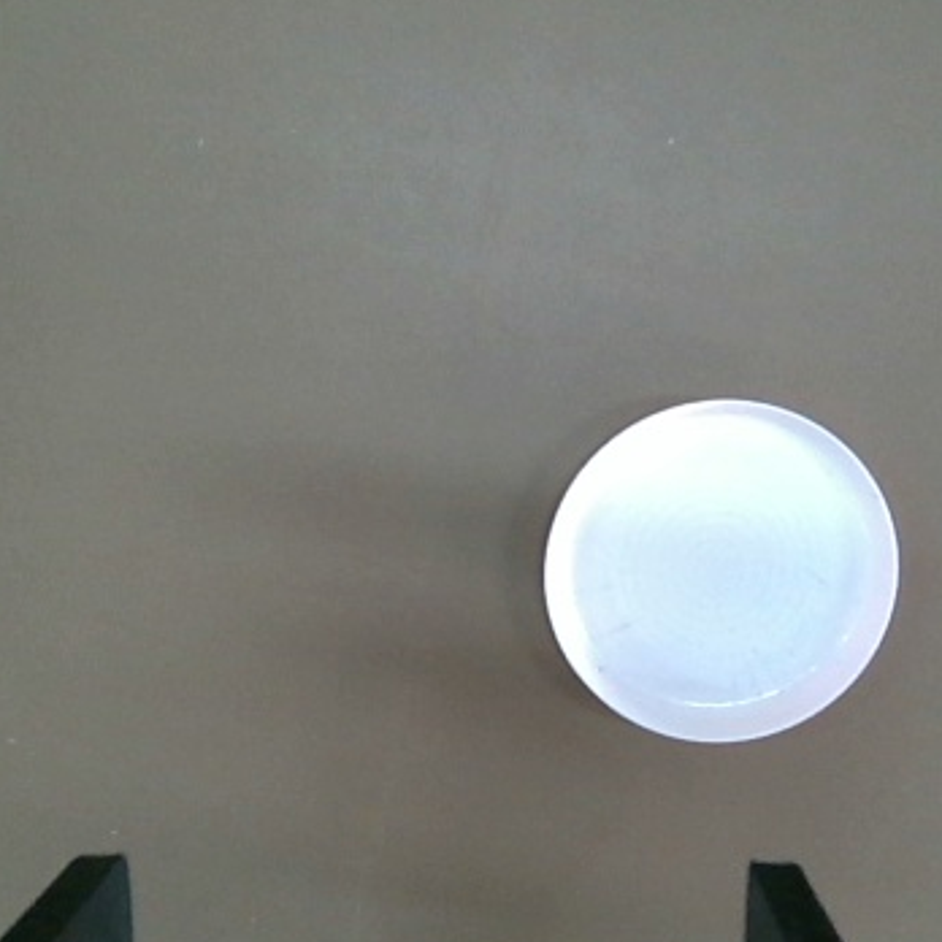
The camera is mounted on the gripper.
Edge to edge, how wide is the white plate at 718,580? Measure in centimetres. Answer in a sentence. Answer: The real width of the white plate at 718,580 is roughly 18.6 centimetres.
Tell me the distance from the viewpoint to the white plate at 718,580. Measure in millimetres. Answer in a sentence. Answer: The distance from the camera to the white plate at 718,580 is 565 millimetres.
